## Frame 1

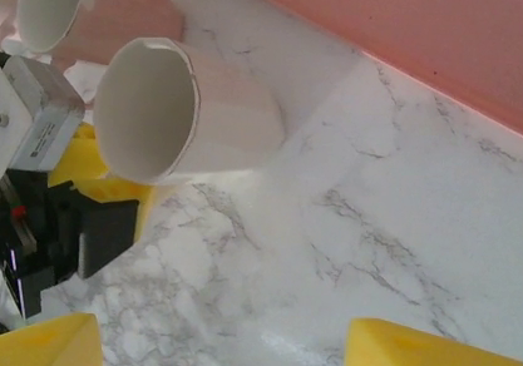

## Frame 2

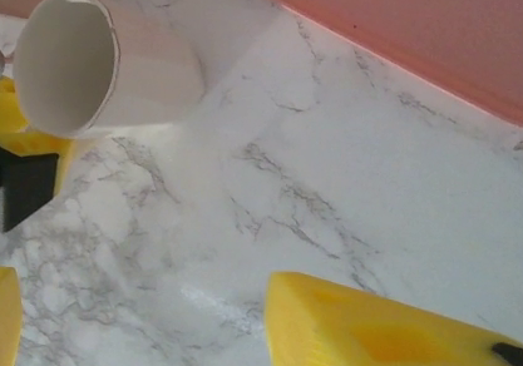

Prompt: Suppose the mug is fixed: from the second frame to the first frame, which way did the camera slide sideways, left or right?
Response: left

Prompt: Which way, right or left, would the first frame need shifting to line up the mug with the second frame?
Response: left

